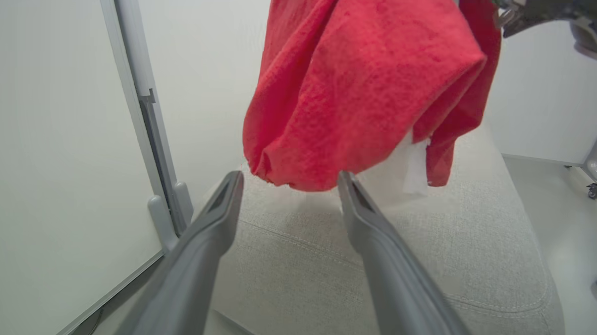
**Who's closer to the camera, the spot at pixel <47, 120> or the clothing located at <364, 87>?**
clothing located at <364, 87>

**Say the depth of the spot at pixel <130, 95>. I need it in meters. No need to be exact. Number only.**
0.53

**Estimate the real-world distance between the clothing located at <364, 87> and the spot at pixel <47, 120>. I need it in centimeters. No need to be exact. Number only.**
55

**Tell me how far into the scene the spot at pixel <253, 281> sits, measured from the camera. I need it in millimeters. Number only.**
391

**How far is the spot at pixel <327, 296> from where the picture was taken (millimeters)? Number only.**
323

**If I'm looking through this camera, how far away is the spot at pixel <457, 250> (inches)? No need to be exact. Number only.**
12

